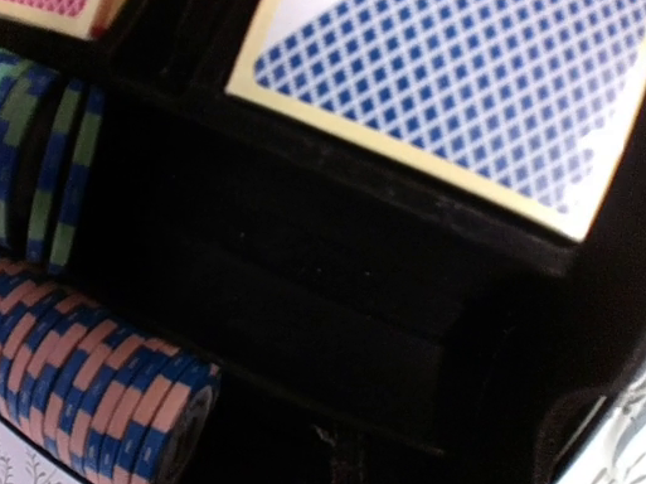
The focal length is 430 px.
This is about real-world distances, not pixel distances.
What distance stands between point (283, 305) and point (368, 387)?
1.08 inches

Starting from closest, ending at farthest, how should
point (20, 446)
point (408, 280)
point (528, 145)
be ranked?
point (528, 145) < point (408, 280) < point (20, 446)

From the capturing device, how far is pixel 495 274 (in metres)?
0.08

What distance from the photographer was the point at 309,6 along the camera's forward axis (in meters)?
0.06

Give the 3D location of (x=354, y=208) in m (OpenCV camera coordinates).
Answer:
(0.006, -0.007, 0.087)

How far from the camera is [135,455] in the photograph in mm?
71

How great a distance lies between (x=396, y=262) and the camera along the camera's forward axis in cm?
8.8

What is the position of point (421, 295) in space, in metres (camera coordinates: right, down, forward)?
(0.021, 0.011, 0.089)

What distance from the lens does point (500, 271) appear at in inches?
3.31

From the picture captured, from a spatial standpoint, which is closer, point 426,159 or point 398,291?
point 426,159

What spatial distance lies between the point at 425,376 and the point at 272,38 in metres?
0.08

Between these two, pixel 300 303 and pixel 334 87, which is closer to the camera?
pixel 334 87

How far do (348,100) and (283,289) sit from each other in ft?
0.15

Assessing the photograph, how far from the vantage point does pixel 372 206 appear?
0.09 m

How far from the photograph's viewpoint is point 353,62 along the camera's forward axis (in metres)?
0.06

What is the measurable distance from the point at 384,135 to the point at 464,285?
40mm

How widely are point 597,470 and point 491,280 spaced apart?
7.9 centimetres

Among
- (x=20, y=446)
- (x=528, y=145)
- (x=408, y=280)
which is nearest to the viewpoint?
(x=528, y=145)

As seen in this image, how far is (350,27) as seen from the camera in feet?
0.19

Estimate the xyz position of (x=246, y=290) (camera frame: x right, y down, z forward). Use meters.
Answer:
(-0.017, 0.011, 0.096)

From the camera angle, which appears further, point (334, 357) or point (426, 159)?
point (334, 357)

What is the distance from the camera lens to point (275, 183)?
0.09 m
